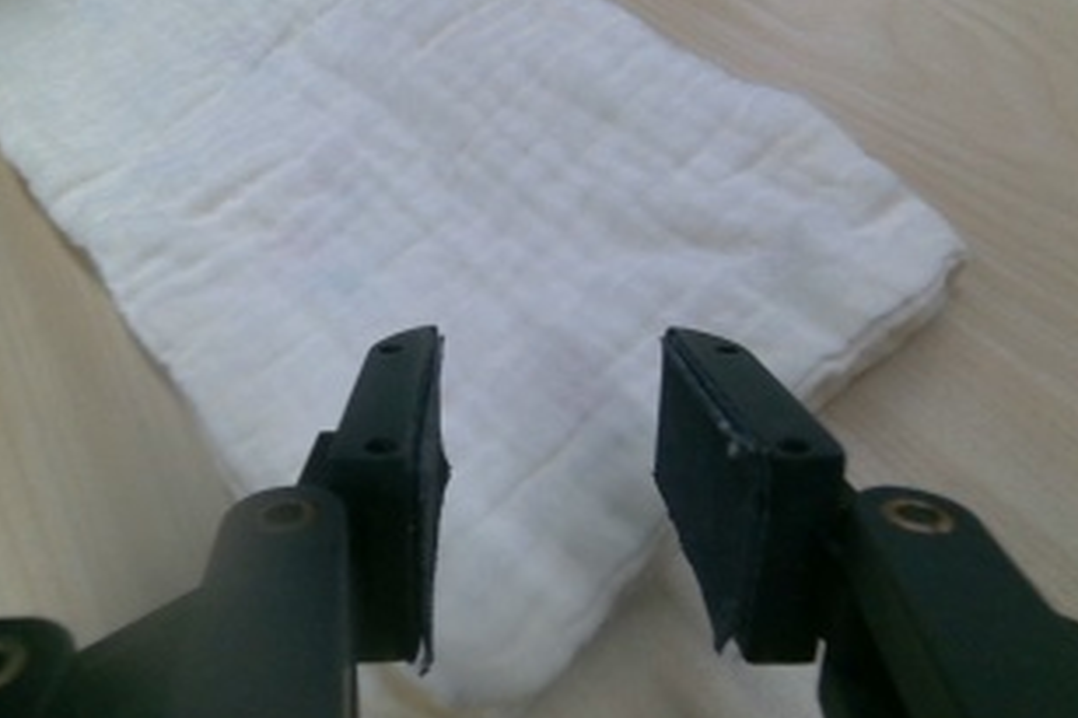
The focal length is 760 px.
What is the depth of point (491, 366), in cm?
15.7
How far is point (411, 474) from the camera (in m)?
0.07
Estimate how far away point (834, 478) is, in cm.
7.1
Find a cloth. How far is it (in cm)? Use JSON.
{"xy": [355, 138], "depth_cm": 19.7}
